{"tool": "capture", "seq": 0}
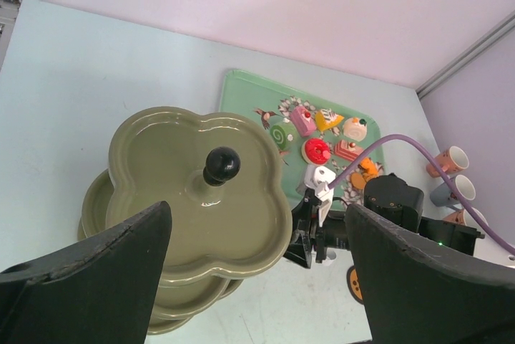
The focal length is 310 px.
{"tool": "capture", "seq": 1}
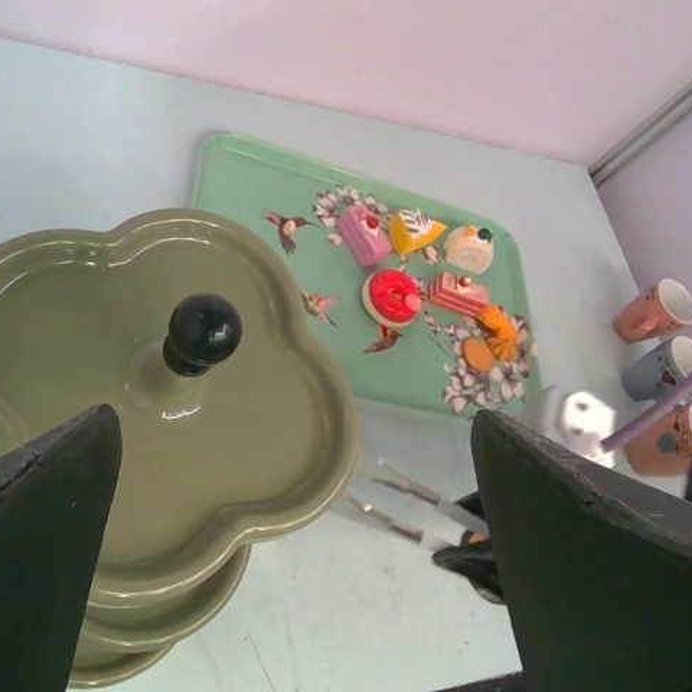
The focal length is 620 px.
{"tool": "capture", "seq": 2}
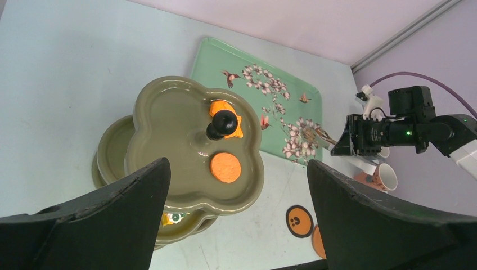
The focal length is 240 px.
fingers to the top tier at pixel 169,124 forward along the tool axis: 4.9 inches
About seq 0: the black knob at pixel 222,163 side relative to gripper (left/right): left
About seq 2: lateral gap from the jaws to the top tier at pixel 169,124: left by 3.4 inches
